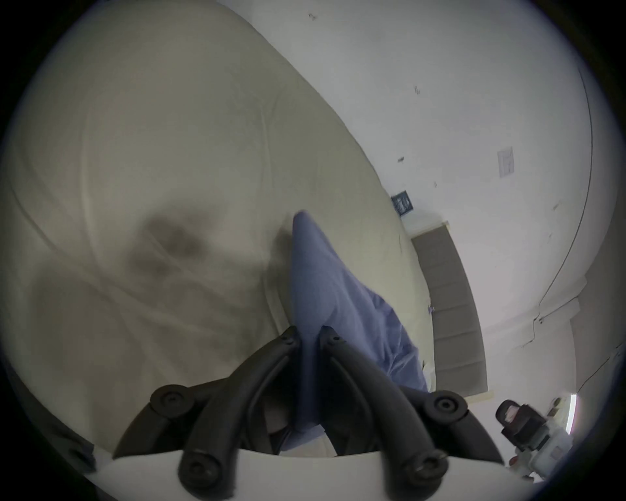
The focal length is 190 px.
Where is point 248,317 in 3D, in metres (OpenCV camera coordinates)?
(-0.048, 0.048, 0.125)

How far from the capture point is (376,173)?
102.4 centimetres

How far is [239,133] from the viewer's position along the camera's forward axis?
0.168 metres

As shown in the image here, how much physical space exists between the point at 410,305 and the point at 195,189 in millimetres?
675

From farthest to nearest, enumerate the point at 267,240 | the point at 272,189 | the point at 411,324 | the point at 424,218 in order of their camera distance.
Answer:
the point at 424,218
the point at 411,324
the point at 272,189
the point at 267,240

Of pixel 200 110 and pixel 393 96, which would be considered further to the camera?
pixel 393 96

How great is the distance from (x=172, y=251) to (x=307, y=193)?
0.187 meters

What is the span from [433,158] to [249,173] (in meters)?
1.206

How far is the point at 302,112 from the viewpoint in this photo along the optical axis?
35.1 centimetres

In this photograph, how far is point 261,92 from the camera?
234mm

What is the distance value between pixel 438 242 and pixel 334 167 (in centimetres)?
111.8

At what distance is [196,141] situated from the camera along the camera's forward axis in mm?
123

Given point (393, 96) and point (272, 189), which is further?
point (393, 96)

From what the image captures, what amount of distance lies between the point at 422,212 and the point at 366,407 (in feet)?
4.798

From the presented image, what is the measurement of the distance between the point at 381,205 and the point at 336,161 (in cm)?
35.4

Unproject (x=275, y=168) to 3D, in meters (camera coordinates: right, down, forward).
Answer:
(-0.045, -0.098, 0.203)

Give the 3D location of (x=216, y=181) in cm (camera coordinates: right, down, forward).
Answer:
(-8.0, -5.8, 13.3)

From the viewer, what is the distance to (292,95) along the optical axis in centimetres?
34.7

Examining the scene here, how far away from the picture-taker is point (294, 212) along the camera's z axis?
207 mm

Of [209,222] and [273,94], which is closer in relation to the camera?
[209,222]

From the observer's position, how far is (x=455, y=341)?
0.676 meters

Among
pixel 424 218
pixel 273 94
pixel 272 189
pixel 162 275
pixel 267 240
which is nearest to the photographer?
pixel 162 275

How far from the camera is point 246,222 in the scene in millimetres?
149
